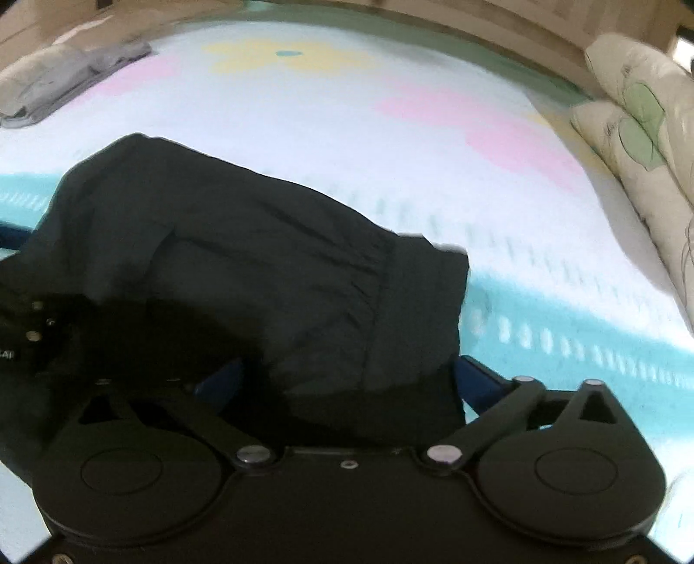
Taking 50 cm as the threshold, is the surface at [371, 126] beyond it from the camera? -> no
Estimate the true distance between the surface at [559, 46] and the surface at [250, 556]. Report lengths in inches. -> roughly 55.2 in
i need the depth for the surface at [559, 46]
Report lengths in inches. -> About 29.8 in from the camera.
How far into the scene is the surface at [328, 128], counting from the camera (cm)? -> The depth is 34.0 cm.
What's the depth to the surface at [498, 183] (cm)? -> I'd say 32.7 cm.
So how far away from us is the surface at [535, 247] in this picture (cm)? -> 27.5 cm.
